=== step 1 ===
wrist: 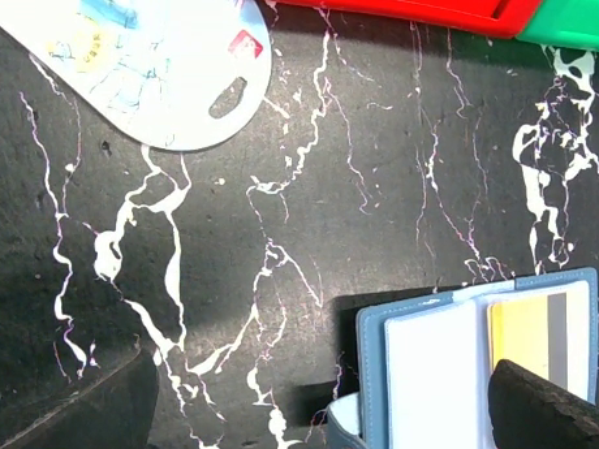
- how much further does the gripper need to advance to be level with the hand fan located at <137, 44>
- Approx. 14.0 centimeters.
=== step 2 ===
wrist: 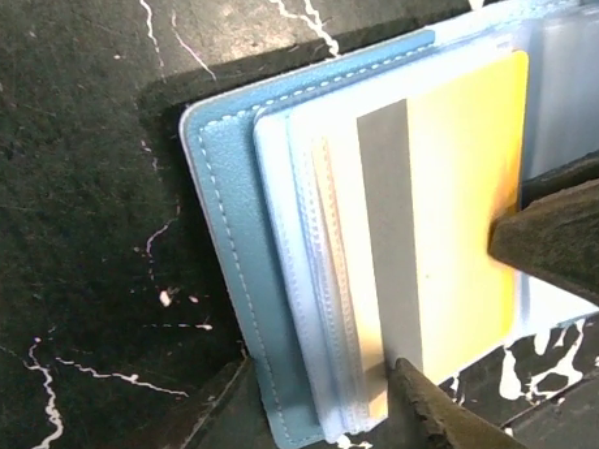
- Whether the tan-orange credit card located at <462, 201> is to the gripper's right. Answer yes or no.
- Yes.
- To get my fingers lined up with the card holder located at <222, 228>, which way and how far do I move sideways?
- Left by 2.0 centimeters.
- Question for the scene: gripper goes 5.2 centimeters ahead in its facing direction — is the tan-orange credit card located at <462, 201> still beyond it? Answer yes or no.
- No.
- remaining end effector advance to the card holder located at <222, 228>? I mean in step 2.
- Approx. 0.6 centimeters.
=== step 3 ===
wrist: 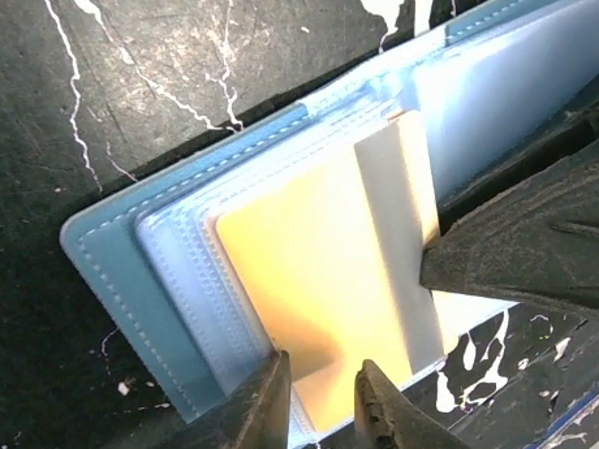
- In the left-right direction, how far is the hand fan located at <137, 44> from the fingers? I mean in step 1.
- Left by 7.4 centimeters.
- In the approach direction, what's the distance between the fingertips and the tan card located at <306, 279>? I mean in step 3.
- Approx. 0.9 centimeters.
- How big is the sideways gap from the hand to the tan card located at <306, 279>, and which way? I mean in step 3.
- Left by 0.3 centimeters.
